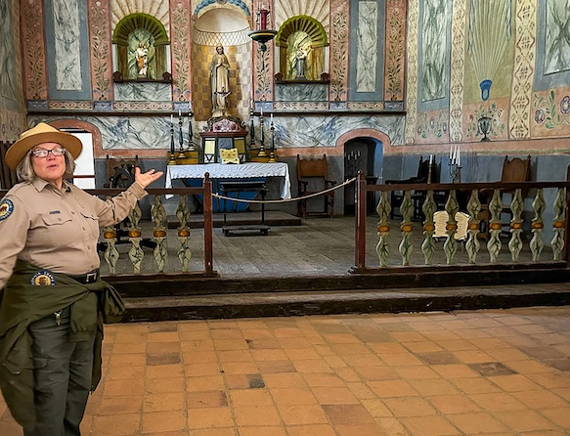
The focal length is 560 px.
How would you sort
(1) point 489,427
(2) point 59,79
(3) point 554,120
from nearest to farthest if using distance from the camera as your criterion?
1. (1) point 489,427
2. (3) point 554,120
3. (2) point 59,79

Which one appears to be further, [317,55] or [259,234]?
[317,55]

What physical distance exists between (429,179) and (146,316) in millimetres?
6064

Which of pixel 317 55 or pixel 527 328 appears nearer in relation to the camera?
pixel 527 328

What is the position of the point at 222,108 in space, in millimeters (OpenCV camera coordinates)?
(-1362, -2377, 12151)

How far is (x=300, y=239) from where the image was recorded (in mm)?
8583

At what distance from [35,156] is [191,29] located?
10108mm

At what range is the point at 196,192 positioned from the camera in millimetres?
5755

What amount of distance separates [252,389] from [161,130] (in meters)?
8.97

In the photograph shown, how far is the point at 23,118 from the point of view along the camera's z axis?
1105cm

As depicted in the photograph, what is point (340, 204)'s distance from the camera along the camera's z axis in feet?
41.7

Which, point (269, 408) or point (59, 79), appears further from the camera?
point (59, 79)

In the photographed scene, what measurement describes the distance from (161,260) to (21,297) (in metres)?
3.18

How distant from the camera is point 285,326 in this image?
5.25m

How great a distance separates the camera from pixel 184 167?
10.5 m

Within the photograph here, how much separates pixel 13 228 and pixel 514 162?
8.12 m

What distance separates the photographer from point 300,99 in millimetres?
12458

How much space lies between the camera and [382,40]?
41.5 ft

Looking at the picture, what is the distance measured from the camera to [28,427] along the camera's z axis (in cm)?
247

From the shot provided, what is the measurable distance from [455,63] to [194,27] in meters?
5.45

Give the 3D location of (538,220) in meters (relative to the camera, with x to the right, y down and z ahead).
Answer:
(2.71, 0.03, 6.22)

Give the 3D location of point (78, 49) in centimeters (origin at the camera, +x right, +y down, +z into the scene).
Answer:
(-423, -346, 1136)

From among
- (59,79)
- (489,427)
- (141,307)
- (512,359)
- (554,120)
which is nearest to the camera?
(489,427)
